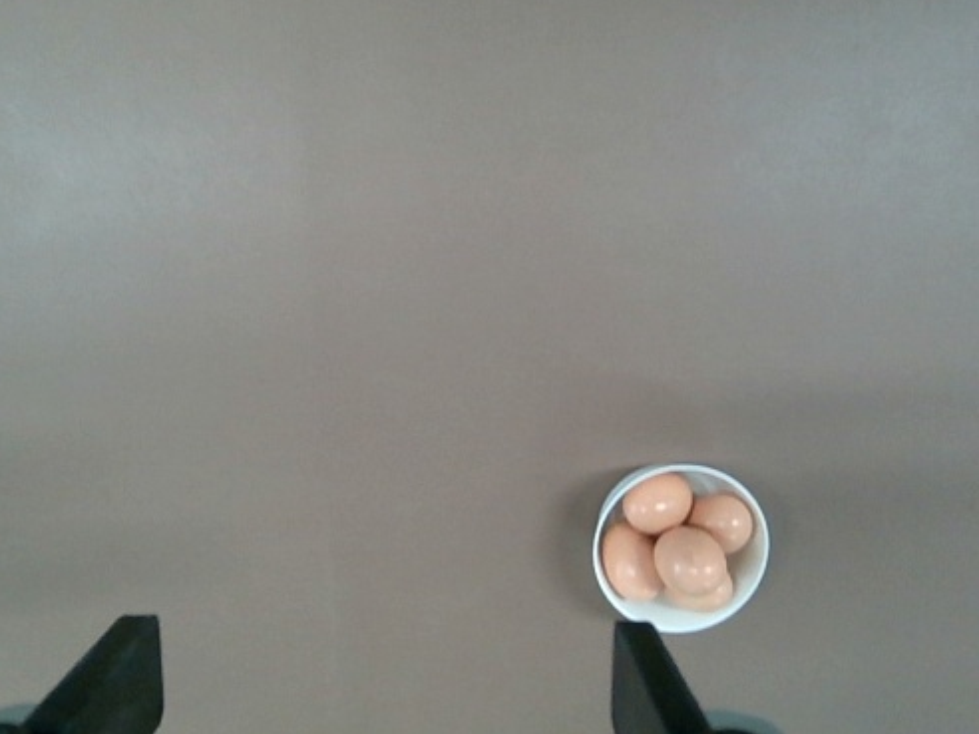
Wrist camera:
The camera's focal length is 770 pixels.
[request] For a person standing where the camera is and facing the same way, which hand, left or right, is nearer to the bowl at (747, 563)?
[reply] right
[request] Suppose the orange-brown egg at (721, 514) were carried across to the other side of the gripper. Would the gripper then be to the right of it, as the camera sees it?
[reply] yes
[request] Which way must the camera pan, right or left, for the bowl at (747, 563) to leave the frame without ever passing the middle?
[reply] left
